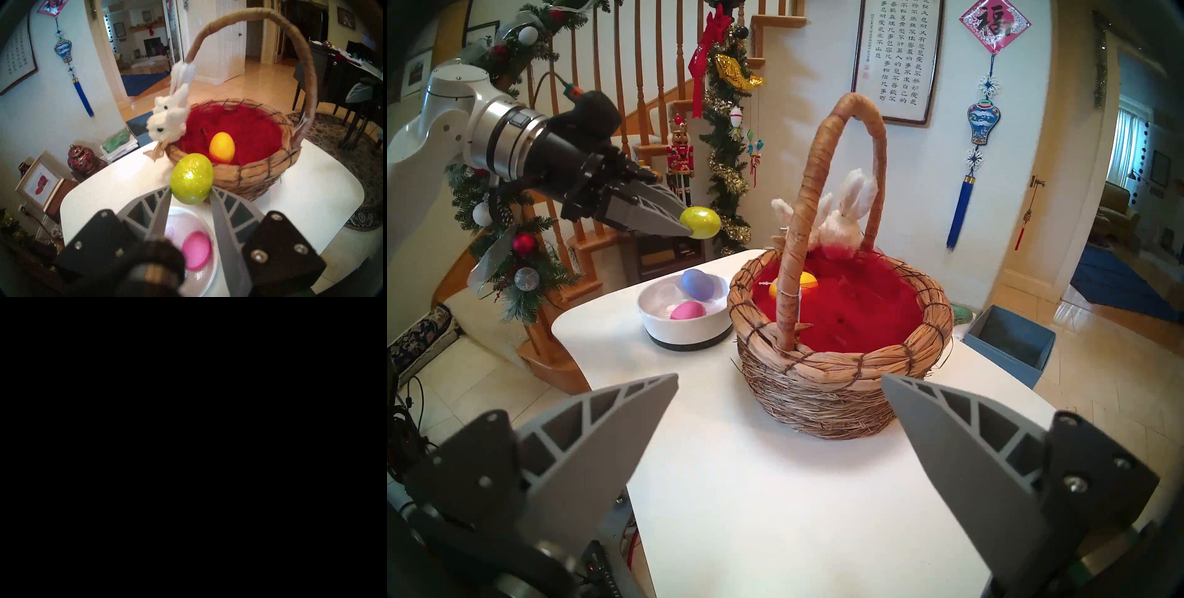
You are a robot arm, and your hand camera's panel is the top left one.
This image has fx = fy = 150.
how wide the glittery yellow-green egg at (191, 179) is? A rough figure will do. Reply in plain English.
For the glittery yellow-green egg at (191, 179), the width is 4 cm.
